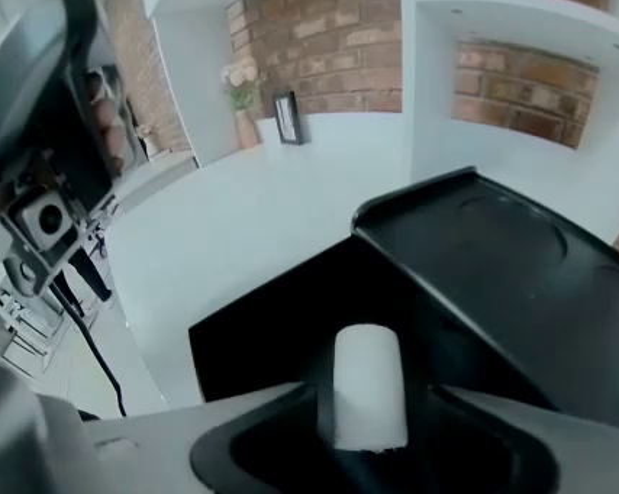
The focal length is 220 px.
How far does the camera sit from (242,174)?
567 millimetres

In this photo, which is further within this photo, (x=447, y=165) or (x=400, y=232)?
(x=447, y=165)

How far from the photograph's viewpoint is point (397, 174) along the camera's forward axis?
1.204ft

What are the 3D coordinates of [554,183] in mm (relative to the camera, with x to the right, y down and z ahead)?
(456, -148, 255)

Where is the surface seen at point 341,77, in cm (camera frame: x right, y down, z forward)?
(6.4, -49.7, 57.0)

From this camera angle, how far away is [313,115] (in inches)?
24.17

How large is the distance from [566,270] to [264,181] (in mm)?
498

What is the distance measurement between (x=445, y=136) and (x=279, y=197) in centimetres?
36.4

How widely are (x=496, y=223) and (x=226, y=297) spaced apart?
256mm

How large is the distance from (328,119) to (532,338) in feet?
2.178

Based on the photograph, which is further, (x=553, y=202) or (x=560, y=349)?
(x=553, y=202)

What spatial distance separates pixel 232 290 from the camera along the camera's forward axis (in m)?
0.242

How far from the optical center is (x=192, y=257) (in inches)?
12.60

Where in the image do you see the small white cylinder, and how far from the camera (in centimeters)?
(367, 387), 9.0 centimeters

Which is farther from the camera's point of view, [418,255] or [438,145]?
[438,145]

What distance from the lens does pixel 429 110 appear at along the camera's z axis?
0.883 ft

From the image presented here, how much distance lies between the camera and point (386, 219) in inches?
5.46

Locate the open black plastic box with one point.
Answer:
[286, 317]

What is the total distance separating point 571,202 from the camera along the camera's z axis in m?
0.203

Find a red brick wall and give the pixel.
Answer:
(328,36)
